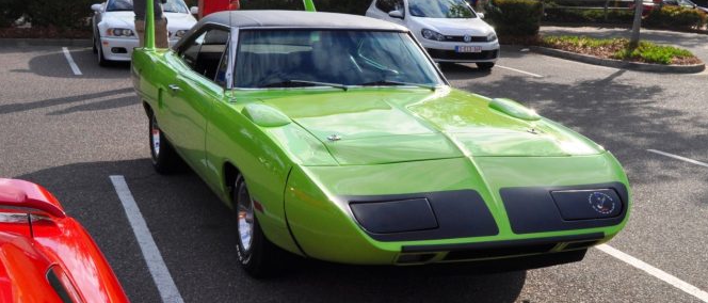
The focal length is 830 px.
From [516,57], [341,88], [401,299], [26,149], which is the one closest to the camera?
[401,299]

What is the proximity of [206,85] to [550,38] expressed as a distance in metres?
15.9

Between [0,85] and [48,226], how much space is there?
9758mm

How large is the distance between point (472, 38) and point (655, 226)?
9.44 m

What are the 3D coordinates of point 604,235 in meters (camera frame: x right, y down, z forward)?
(1.13, 0.38, 3.71)

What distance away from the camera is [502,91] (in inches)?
495

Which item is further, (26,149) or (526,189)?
(26,149)

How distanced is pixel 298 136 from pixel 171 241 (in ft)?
4.69

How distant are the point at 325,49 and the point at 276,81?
445 mm

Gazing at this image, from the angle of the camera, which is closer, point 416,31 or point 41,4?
point 416,31

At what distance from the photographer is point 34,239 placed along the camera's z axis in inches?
90.7

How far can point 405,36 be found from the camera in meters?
5.73

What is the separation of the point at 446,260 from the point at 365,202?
43 cm

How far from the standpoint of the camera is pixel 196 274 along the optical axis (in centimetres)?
451

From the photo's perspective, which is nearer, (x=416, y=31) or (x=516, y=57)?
(x=416, y=31)

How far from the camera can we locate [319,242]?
140 inches

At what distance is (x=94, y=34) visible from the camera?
49.0 feet

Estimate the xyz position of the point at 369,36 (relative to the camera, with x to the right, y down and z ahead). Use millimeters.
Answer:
(104, -765, 5520)

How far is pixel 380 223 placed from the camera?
3435 millimetres

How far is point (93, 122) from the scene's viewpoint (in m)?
8.98

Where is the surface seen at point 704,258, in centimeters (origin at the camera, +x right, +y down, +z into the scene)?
(215, 66, 503)

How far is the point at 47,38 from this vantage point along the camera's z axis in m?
17.4

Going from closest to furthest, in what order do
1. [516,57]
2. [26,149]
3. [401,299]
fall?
1. [401,299]
2. [26,149]
3. [516,57]
